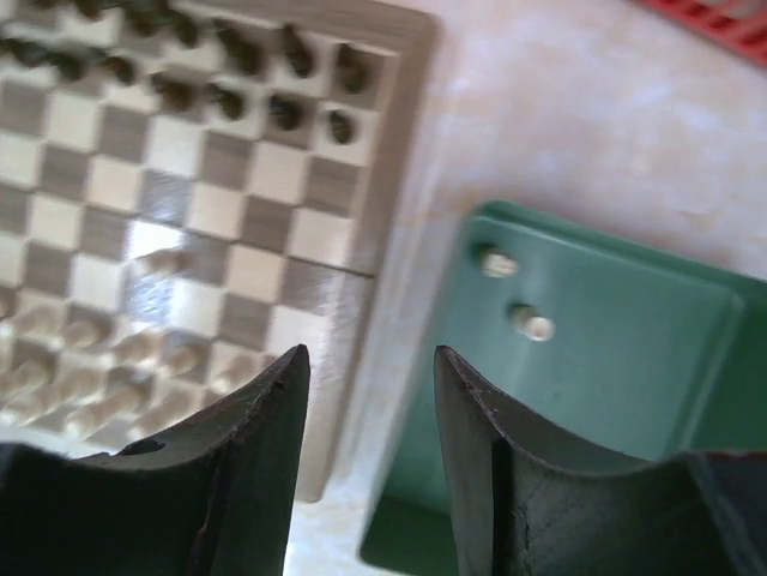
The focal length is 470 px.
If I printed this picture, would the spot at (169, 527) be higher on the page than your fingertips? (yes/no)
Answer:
no
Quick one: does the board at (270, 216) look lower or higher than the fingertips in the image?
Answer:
higher
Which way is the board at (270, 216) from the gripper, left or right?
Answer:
left
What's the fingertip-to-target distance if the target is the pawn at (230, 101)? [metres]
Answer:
0.177 metres
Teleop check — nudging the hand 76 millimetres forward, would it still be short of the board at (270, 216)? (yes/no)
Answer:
yes
